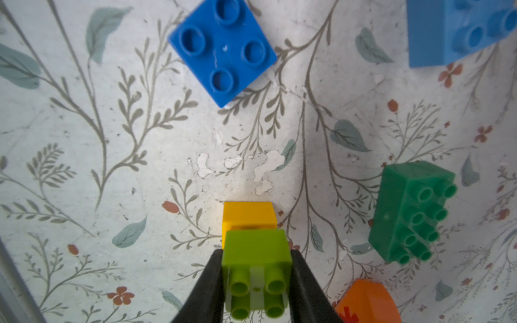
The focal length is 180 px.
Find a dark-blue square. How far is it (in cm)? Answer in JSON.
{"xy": [222, 50], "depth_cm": 7.5}
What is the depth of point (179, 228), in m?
0.122
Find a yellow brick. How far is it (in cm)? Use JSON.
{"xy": [248, 214], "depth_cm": 10.9}
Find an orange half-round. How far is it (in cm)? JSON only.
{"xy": [369, 302], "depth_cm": 14.9}
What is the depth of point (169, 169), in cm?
10.7
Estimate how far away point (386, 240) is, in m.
0.129
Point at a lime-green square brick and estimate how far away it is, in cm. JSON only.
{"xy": [255, 251], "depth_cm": 8.6}
